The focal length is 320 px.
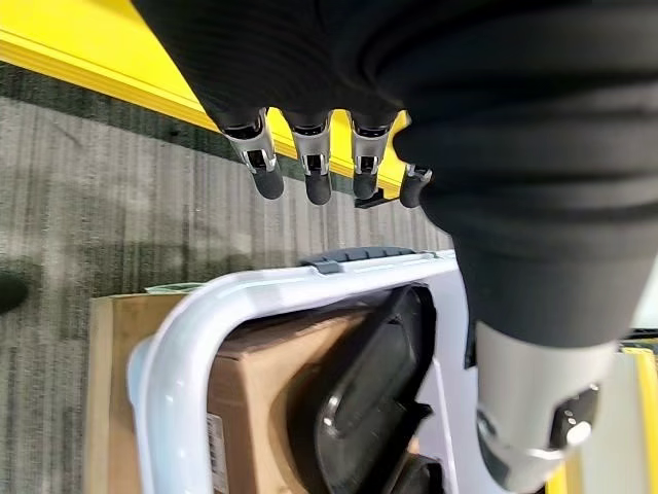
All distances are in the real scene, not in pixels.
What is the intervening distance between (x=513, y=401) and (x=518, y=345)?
0.041ft

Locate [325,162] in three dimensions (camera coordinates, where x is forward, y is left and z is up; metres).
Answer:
(0.173, 0.005, 0.055)

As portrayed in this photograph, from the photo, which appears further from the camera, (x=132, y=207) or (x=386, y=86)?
(x=132, y=207)

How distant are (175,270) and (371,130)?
539mm

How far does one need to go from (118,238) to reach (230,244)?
18.6cm

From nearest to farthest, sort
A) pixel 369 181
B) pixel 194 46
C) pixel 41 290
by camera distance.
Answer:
pixel 194 46
pixel 369 181
pixel 41 290

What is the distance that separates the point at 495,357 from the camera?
0.214 feet

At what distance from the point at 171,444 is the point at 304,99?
13.2 centimetres

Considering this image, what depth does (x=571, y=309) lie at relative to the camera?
55 millimetres

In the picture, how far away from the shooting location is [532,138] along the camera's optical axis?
0.05 meters

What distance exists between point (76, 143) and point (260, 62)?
61.4cm

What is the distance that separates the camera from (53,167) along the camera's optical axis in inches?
19.48

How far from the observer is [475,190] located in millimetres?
56

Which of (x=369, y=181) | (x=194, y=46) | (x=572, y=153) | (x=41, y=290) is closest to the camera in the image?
(x=572, y=153)

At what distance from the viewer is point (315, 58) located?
6.7 cm

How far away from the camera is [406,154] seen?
66 millimetres

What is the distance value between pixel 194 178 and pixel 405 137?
0.65 meters

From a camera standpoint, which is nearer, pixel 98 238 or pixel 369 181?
pixel 369 181

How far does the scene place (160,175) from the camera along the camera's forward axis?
0.59 meters

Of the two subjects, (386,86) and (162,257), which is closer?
(386,86)

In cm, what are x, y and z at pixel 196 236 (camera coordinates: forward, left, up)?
(61.1, 26.2, 5.4)

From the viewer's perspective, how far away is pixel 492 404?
0.223 feet

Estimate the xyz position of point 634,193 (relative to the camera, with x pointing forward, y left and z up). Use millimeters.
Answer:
(49, -46, 11)
